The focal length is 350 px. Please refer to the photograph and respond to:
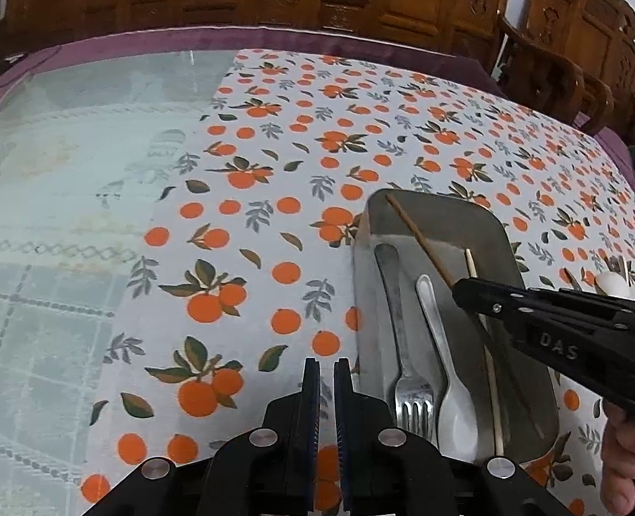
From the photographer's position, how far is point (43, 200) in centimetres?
29.6

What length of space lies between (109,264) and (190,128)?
0.202 metres

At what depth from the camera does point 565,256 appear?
1.108ft

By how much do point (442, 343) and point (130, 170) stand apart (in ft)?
1.150

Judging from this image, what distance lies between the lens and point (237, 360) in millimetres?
224

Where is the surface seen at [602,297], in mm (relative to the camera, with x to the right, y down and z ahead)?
(173, 20, 158)

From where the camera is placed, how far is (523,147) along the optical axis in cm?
48.4

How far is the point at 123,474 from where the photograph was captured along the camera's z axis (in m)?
0.163

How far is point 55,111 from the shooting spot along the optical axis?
407 mm

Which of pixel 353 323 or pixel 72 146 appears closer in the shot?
pixel 353 323

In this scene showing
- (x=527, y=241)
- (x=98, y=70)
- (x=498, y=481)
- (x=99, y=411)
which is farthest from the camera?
(x=98, y=70)

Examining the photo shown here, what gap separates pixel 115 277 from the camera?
25.4 cm

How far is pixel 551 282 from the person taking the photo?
1.013 ft

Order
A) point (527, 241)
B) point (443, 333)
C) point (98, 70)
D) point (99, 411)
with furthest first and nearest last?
point (98, 70) > point (527, 241) > point (443, 333) > point (99, 411)

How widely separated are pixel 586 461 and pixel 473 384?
143 mm

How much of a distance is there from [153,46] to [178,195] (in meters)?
0.888

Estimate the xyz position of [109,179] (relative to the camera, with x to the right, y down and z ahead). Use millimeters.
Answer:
(-225, -88, 322)

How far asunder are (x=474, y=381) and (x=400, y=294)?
9.0cm

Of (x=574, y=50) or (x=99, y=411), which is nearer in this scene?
(x=99, y=411)

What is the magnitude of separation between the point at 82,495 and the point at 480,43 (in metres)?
1.514

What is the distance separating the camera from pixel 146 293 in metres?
0.244

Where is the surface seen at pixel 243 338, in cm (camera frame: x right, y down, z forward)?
(-5.2, 5.6, 23.4)

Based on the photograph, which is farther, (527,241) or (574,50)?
(574,50)
